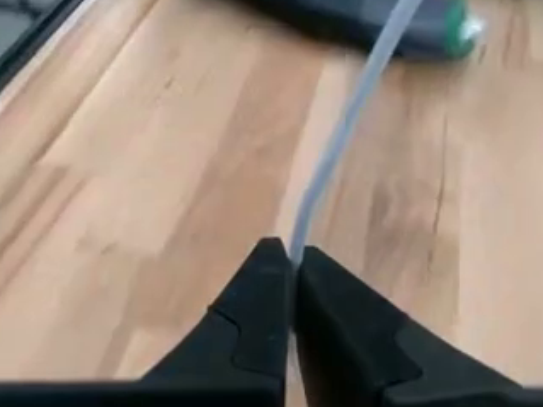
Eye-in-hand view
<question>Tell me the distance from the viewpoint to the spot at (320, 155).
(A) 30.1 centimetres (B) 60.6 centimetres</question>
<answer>A</answer>
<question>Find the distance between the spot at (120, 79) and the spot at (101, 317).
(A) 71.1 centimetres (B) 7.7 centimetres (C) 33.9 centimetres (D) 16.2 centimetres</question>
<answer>D</answer>
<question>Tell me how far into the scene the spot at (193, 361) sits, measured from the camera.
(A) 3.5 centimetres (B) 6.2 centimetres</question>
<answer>B</answer>
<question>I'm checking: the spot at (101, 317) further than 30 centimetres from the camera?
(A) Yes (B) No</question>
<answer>B</answer>
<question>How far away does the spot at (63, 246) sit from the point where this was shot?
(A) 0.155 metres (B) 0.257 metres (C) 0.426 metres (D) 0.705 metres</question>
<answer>B</answer>
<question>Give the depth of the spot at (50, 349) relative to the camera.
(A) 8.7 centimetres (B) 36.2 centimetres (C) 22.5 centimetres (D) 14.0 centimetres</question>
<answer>C</answer>
